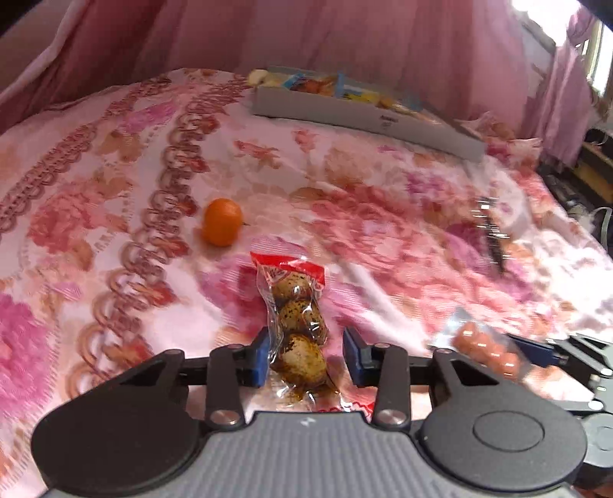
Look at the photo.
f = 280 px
Depth to the small orange, please. (in millimeters)
197
Looking at the picture, what's the actual width of the small orange, in millimeters?
30
